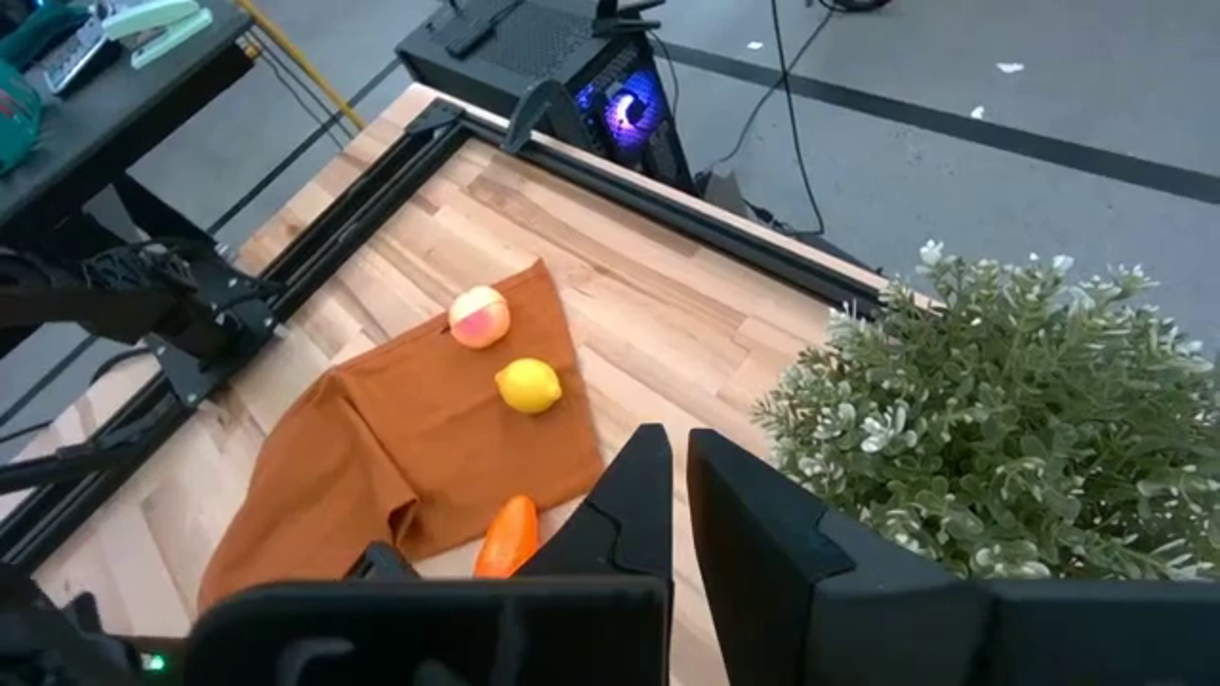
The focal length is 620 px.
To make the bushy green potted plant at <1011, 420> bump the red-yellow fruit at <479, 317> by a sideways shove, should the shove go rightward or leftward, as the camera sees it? leftward
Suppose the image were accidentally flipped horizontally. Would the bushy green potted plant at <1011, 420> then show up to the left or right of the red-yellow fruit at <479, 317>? left
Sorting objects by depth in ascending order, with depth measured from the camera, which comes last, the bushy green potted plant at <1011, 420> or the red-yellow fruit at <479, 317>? the red-yellow fruit
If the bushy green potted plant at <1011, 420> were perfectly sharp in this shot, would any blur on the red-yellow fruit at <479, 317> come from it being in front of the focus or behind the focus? behind the focus
